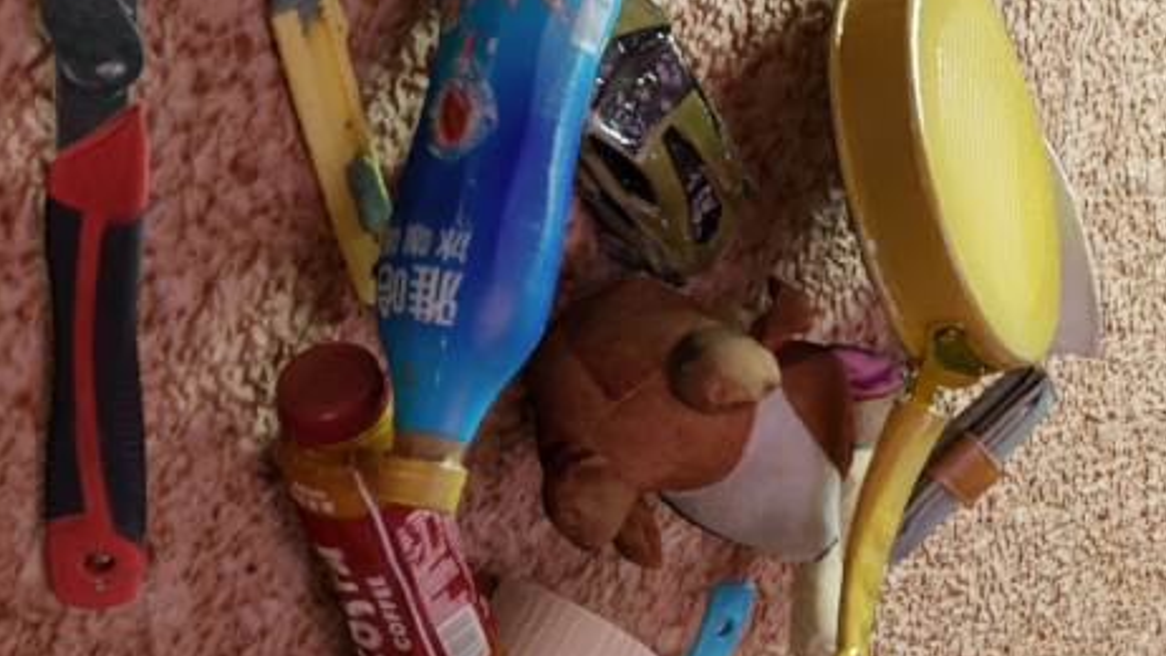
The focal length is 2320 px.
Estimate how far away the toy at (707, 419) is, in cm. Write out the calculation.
Edge pixels: (524, 381), (893, 381)
Actual span ~ 16.2 cm
Apparent span = 893 - 524 = 369 px
Depth = focal length * actual span / apparent span = 2320 * 16.2 / 369 = 101.9 cm
